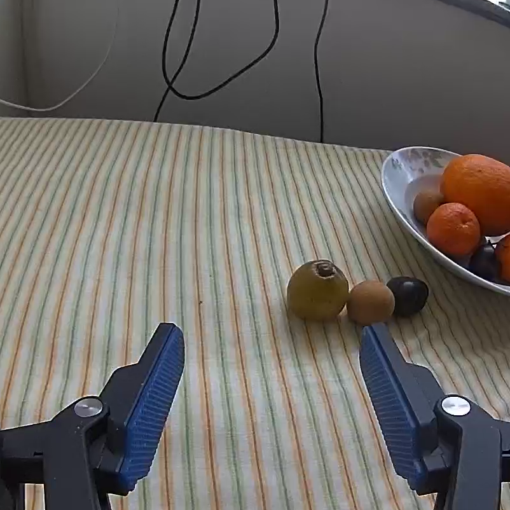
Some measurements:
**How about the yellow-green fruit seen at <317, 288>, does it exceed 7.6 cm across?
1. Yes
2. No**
2

